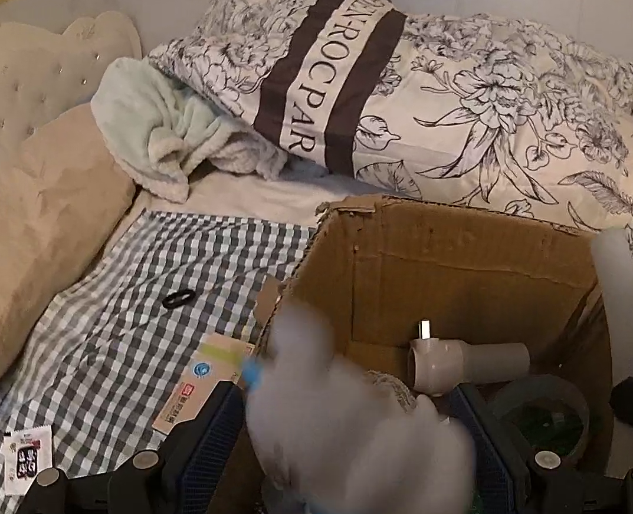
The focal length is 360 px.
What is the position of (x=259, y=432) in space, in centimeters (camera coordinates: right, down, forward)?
(-1.6, 4.6, 8.7)

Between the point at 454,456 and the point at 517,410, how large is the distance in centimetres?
20.8

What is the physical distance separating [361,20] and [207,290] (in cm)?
38.7

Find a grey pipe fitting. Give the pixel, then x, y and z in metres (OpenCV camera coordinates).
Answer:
(453, 362), at (0.101, 0.077, 0.247)

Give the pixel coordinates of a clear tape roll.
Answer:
[548, 409]

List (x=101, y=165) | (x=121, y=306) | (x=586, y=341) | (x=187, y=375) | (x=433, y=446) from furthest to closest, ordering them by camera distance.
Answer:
1. (x=101, y=165)
2. (x=121, y=306)
3. (x=187, y=375)
4. (x=586, y=341)
5. (x=433, y=446)

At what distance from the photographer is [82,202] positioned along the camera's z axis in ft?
1.388

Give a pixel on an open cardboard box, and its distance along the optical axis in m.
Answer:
(448, 256), 0.234 m

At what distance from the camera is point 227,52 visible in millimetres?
451

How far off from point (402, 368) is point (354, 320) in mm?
57

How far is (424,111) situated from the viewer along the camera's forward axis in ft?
1.275

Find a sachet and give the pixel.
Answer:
(26, 457)

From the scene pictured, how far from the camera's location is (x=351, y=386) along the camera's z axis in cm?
8.3

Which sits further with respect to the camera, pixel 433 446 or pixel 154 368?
pixel 154 368

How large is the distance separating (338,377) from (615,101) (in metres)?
0.756

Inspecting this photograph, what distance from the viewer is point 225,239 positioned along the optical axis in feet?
1.412

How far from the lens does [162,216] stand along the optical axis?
0.489m

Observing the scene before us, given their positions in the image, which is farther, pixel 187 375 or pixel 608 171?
pixel 608 171

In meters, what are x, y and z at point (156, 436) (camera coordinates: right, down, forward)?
(-0.135, 0.142, 0.251)

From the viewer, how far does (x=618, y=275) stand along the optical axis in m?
0.111

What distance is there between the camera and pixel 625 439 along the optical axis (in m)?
0.087

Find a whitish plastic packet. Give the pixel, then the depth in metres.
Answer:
[359,421], 0.077 metres

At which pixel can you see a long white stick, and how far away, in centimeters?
(625,303), 10.5 centimeters
